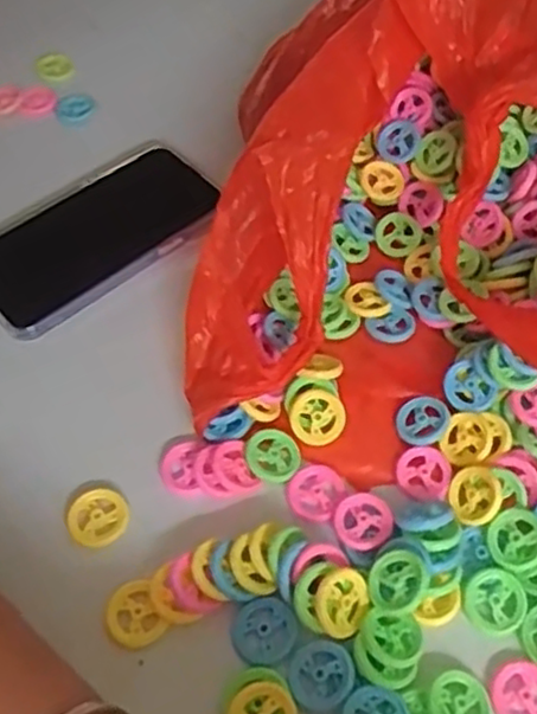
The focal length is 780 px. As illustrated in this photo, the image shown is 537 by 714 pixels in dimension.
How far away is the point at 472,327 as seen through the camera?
44.7 cm

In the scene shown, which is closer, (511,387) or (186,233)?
(511,387)

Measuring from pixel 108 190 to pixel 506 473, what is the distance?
1.026 ft

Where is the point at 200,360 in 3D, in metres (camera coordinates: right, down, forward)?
(-0.036, 0.001, 0.429)

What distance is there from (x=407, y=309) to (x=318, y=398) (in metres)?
0.086

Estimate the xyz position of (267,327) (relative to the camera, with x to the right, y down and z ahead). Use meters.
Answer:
(0.000, -0.018, 0.450)

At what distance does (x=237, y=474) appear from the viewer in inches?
16.11

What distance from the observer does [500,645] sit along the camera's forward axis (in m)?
0.367

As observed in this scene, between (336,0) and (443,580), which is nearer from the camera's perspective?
(443,580)

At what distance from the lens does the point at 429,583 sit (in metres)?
0.365

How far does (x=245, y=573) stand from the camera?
37.7 cm

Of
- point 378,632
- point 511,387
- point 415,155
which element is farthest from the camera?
point 415,155

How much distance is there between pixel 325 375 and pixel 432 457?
72 mm

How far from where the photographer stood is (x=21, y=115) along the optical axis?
1.988 ft

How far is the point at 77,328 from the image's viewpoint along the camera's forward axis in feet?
1.659

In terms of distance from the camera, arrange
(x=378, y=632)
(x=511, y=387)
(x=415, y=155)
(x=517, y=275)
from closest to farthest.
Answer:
(x=378, y=632)
(x=511, y=387)
(x=517, y=275)
(x=415, y=155)

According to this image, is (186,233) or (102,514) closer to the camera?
(102,514)

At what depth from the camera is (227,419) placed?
0.426m

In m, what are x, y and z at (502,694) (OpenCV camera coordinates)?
(0.105, 0.149, 0.353)

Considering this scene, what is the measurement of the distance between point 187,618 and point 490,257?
10.66 inches

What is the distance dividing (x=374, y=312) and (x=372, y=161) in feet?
0.364

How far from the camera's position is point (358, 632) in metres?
0.364

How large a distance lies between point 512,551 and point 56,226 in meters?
0.339
